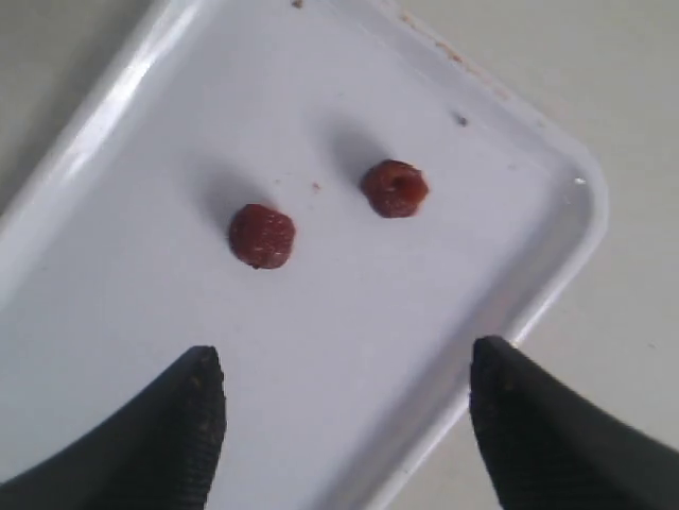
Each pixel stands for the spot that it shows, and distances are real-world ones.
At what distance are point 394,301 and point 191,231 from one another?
3.62 inches

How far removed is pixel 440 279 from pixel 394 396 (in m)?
0.053

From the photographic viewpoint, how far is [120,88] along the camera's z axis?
221 mm

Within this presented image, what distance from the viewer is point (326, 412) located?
0.735 feet

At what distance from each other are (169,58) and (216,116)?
31 millimetres

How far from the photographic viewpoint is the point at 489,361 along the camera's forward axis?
10.5cm

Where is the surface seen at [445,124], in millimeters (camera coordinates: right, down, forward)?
(45, -46, 219)

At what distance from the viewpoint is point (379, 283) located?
222mm

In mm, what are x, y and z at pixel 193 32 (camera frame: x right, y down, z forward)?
(-61, -85, 223)

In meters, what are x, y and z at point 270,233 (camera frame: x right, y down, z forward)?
(-0.026, 0.000, 0.201)

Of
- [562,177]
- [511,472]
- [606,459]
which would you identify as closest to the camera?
[606,459]

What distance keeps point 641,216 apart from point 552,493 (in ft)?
0.566

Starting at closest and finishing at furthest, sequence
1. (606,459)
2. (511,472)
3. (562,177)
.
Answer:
1. (606,459)
2. (511,472)
3. (562,177)

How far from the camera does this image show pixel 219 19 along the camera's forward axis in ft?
0.732

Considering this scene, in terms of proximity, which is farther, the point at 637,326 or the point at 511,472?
the point at 637,326

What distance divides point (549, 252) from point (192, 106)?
162 mm

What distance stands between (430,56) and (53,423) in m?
0.226

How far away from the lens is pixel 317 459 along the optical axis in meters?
0.225

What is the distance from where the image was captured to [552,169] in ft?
0.712

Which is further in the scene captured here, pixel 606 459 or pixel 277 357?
pixel 277 357

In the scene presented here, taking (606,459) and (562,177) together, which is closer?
(606,459)

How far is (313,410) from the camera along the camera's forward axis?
22.4 cm

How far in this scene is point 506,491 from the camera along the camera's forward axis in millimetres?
101
